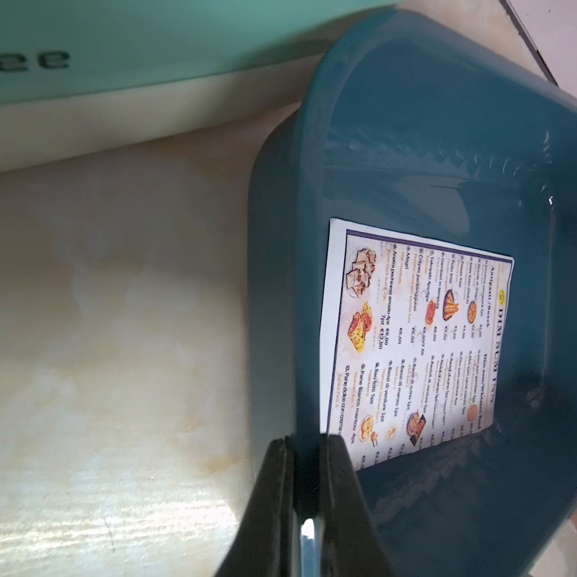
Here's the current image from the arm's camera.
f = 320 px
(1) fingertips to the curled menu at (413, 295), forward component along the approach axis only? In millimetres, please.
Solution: 117 millimetres.
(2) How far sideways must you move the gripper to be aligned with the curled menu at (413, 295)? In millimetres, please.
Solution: Right 72 millimetres.
